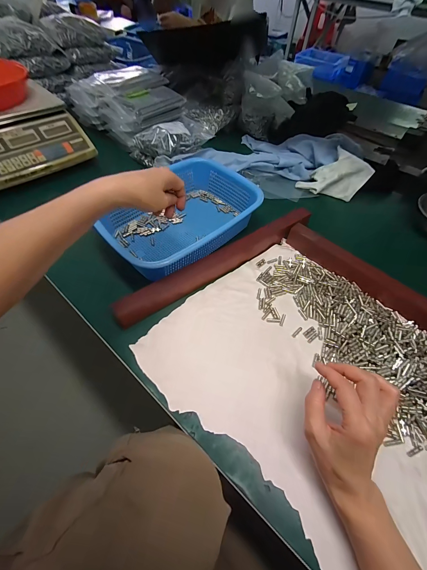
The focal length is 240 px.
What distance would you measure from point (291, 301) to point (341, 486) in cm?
23.3

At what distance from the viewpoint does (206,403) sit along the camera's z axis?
309 mm

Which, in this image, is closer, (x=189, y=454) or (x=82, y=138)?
(x=189, y=454)

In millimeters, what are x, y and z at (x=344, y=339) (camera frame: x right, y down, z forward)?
(192, 79, 352)

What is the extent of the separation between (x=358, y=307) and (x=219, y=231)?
0.25 metres

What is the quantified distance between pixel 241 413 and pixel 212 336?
106 mm

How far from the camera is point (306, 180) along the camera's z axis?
1.913ft

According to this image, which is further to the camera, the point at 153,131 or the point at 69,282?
the point at 153,131

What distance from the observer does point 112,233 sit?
1.534ft

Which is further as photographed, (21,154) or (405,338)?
(21,154)

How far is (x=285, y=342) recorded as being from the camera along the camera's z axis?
0.36 m

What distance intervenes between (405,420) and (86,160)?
0.79 metres

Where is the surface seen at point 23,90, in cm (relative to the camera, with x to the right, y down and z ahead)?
(-43.9, -44.8, 54.9)

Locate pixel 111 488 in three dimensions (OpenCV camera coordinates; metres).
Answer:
(-0.088, 0.176, 0.214)

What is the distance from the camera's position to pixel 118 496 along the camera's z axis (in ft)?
0.69

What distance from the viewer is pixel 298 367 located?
1.108 ft

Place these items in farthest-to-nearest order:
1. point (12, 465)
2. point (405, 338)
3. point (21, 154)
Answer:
point (12, 465)
point (21, 154)
point (405, 338)

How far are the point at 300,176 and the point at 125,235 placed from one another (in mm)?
438

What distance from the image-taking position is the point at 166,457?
0.771ft

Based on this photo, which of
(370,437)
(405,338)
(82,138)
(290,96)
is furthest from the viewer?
(290,96)

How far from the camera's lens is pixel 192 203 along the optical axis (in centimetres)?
53.0

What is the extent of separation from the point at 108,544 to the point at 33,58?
1088 mm

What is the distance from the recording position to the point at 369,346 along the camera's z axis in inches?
13.57
